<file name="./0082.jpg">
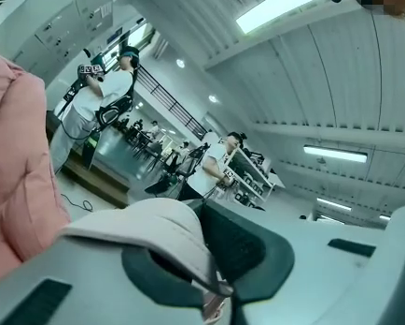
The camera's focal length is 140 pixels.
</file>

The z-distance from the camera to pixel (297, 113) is 2.40 m.
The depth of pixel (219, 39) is 1.80 m.
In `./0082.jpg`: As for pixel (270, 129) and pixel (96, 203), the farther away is pixel (270, 129).
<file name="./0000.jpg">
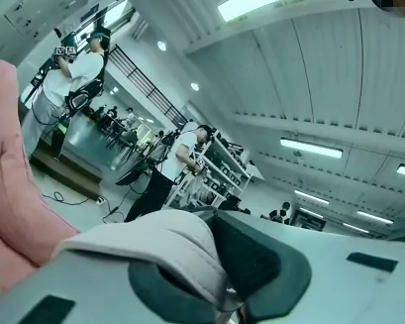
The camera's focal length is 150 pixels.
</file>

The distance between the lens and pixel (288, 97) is 2.23 m.
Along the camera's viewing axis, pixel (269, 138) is 3.74 m out.
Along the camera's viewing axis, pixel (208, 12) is 1.55 m out.
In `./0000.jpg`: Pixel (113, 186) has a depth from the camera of 2.64 m.
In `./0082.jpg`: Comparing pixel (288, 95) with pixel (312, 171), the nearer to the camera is pixel (288, 95).
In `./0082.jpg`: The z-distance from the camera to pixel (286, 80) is 1.85 m.
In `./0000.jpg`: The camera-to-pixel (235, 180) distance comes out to 4.11 m.
